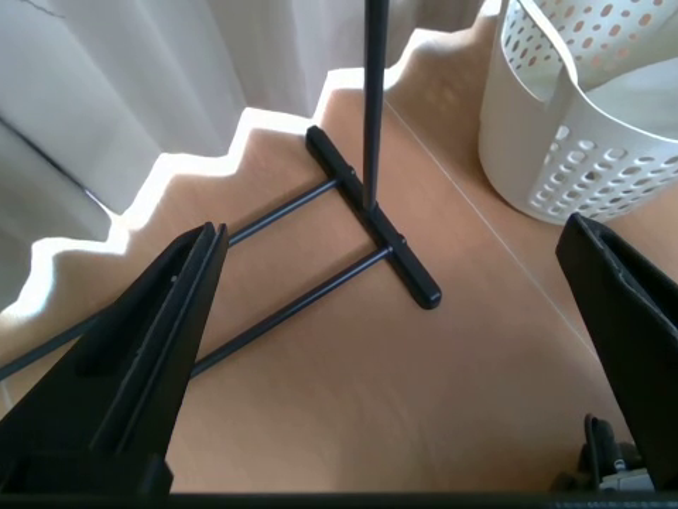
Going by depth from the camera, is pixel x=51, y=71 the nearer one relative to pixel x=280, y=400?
Yes
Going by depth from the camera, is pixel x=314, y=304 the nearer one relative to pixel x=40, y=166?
No
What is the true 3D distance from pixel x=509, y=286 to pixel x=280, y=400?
Roughly 0.425m
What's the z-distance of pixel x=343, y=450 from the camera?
Roughly 0.702m
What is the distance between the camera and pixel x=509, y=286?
Roughly 0.782m
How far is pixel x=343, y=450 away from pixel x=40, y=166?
Roughly 0.588m
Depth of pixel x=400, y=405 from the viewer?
Roughly 0.721m
